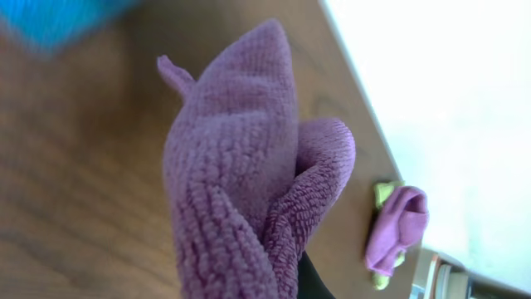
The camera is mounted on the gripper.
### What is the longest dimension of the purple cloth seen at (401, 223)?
approximately 17.3 cm

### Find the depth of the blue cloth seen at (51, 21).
approximately 10.9 cm

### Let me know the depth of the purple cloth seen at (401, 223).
approximately 48.3 cm

